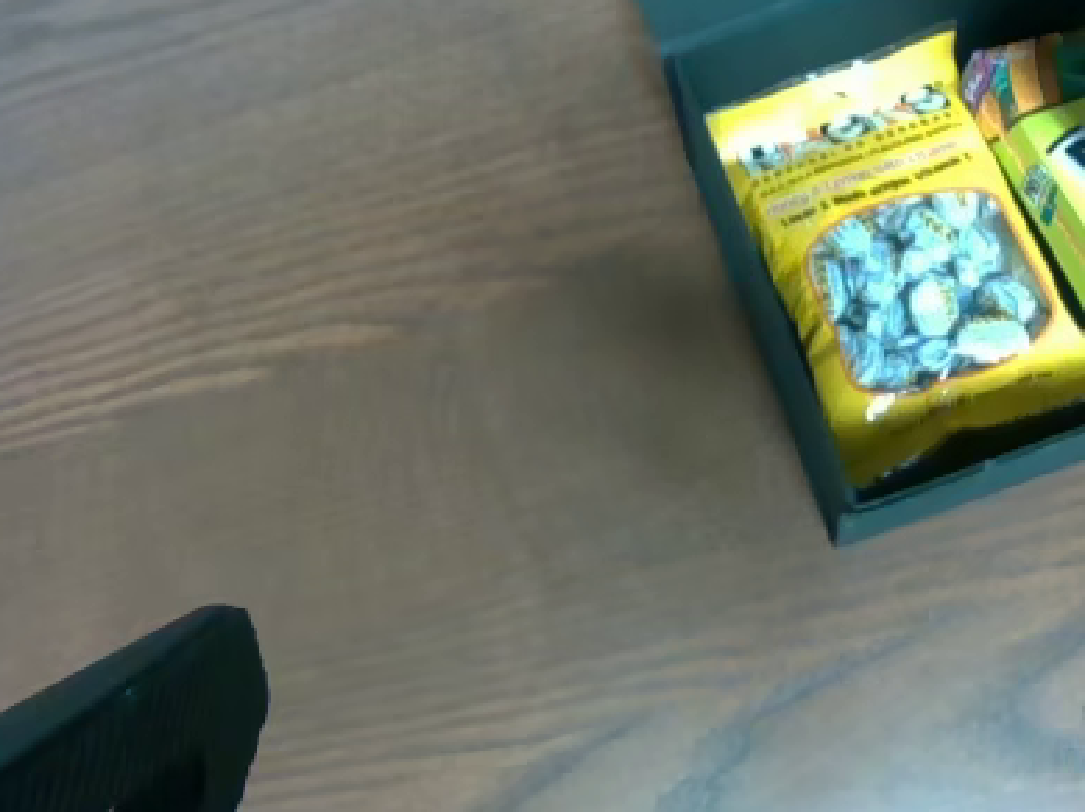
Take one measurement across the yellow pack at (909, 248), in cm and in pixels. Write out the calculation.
True span ≈ 15.7 cm
Edges: (836, 68), (981, 424)
Apparent span = √((981 − 836)² + (424 − 68)²) = 384 px
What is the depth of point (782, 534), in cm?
35.3
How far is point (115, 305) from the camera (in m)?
0.433
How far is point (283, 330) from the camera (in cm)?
41.4
